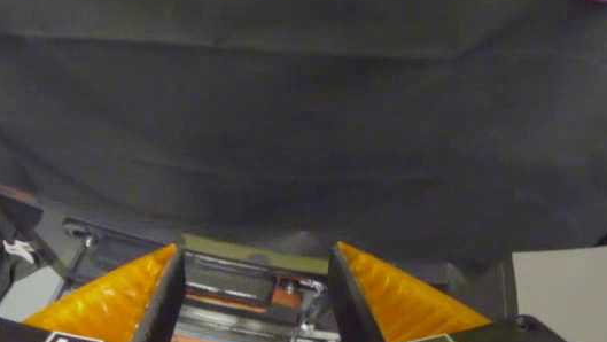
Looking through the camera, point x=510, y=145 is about 53.1 cm away.
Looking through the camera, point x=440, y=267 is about 90.0 cm away.
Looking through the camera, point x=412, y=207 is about 69.3 cm away.
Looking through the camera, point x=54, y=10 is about 35.2 cm away.
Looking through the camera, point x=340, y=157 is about 57.7 cm away.
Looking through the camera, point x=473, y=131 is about 51.2 cm away.
